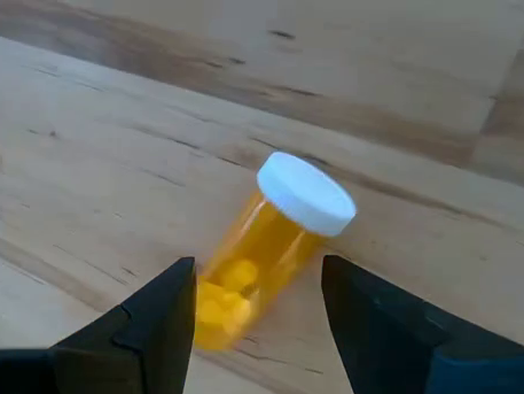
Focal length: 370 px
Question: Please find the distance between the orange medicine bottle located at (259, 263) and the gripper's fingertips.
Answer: Roughly 0.003 m.

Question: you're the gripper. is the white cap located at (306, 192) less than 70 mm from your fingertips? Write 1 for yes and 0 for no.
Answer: 1

